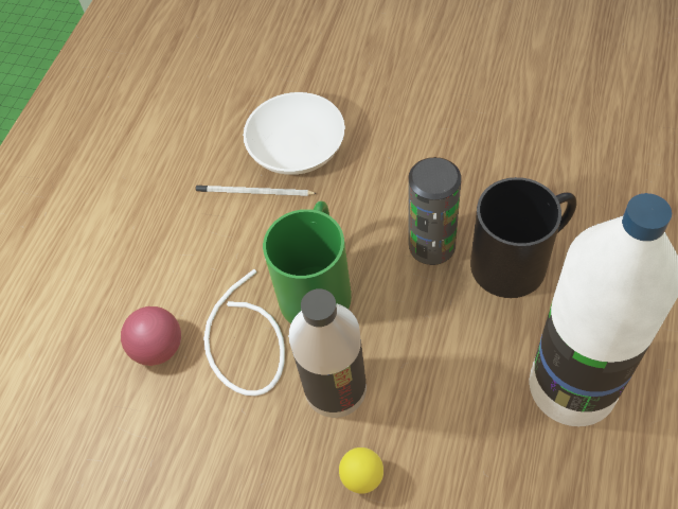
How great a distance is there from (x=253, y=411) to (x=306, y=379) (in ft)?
0.349

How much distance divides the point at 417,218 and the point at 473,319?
128 mm

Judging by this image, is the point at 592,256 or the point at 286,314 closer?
the point at 592,256

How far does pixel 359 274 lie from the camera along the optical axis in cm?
91.3

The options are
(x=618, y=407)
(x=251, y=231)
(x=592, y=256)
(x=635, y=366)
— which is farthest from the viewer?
(x=251, y=231)

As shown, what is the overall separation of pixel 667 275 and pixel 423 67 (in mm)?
559

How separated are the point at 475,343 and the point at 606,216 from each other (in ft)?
0.732

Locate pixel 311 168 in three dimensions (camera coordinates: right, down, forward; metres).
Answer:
(-0.032, -0.102, 0.957)

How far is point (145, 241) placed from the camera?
0.959 metres

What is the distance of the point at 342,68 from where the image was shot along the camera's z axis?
3.548ft

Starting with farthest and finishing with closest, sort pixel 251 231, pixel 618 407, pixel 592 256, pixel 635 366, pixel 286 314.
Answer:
pixel 251 231
pixel 286 314
pixel 618 407
pixel 635 366
pixel 592 256

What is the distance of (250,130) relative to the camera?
1003 millimetres

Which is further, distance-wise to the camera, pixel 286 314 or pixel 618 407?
pixel 286 314

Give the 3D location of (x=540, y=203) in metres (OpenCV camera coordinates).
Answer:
(0.211, -0.054, 0.848)

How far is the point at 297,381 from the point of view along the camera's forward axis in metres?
0.851

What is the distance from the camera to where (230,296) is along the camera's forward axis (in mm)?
911

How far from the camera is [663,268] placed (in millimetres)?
589

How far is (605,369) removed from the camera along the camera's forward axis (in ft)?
2.245

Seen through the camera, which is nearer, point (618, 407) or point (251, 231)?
point (618, 407)

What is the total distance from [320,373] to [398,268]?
219mm

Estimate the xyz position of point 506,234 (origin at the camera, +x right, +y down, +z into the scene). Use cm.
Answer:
(19.1, -2.2, 92.1)

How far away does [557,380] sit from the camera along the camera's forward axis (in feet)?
2.428

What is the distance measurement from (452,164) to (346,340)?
222mm
